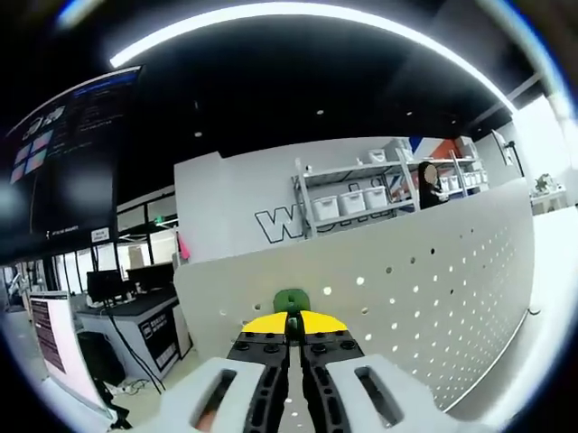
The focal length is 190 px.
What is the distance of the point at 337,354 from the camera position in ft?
0.192

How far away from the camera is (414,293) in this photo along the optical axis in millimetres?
129

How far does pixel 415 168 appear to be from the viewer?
2.520m

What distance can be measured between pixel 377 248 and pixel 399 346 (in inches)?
3.87

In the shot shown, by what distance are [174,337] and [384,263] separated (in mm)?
2289

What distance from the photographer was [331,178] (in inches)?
96.06

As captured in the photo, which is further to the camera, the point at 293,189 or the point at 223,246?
the point at 293,189

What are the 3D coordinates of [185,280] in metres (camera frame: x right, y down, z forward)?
(-0.079, 0.044, 0.123)

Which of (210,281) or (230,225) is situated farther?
(230,225)

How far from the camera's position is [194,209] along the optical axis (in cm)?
243.9

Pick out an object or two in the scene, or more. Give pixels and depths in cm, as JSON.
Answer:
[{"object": "white perforated mounting plate", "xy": [433, 298], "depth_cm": 12.9}]

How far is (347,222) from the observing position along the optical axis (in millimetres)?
2493

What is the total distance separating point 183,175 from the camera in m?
2.505

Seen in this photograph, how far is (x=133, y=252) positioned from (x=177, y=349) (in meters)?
2.520

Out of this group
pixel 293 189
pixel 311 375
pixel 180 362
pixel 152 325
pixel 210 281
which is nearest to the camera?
pixel 311 375

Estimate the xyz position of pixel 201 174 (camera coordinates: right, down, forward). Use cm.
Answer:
(-132.3, -69.9, 255.8)

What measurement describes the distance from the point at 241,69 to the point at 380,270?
82.96 inches

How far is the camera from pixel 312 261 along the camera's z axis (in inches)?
5.06
